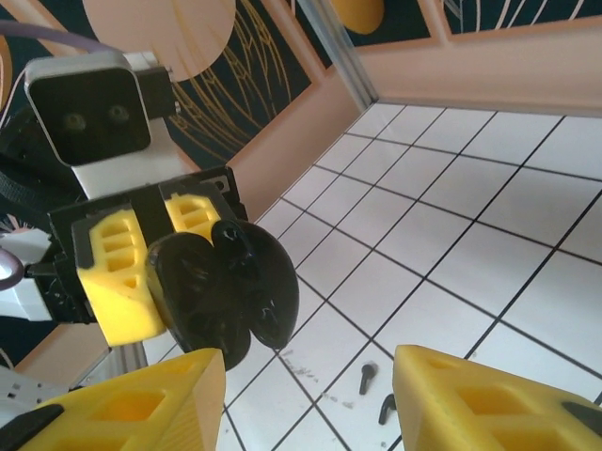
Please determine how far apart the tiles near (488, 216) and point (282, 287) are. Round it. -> 42 cm
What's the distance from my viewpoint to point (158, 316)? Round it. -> 13 cm
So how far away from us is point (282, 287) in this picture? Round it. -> 12 cm
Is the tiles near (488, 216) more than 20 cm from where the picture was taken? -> Yes
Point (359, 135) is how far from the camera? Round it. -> 77 cm
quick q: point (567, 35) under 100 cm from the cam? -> Yes
